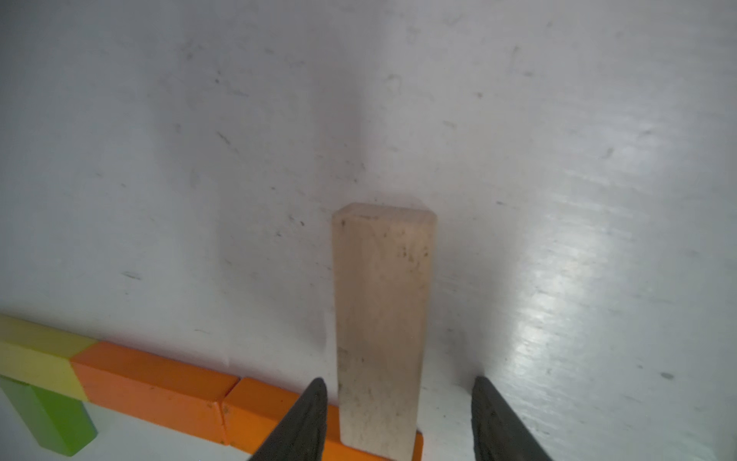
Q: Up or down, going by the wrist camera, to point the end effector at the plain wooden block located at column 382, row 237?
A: Go up to aim at the plain wooden block located at column 382, row 237.
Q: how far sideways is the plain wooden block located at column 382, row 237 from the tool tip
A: Something like 0.4 cm left.
